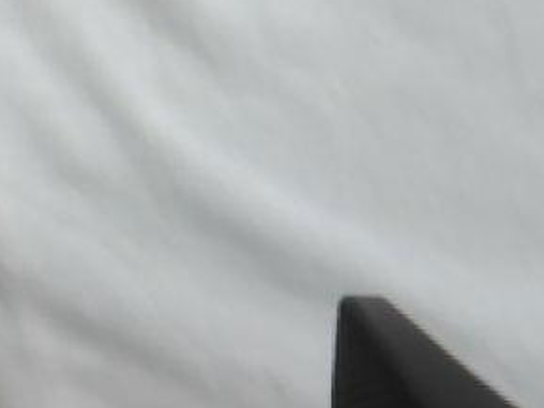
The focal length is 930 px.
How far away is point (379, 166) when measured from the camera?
0.714 ft

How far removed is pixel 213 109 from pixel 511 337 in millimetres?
86

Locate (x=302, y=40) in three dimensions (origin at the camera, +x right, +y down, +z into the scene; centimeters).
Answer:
(0.7, -3.7, 21.1)

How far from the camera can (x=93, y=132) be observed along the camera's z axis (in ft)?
0.636

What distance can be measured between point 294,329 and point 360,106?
0.052 meters

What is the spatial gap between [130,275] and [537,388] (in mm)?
98

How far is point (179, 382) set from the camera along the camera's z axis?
0.202 m

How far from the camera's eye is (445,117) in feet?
0.728

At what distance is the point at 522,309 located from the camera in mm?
228

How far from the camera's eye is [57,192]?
0.192 meters

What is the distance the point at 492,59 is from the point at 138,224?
0.092 m

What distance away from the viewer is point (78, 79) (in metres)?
0.193

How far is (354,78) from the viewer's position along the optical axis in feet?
0.706

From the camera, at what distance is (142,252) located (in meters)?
0.199

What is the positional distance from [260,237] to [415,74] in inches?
2.06

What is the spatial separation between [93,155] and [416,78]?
7.7 cm

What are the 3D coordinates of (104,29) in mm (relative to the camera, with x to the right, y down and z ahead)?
(-35, -37, 194)

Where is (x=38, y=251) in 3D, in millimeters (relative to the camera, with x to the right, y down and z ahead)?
(-49, 10, 193)
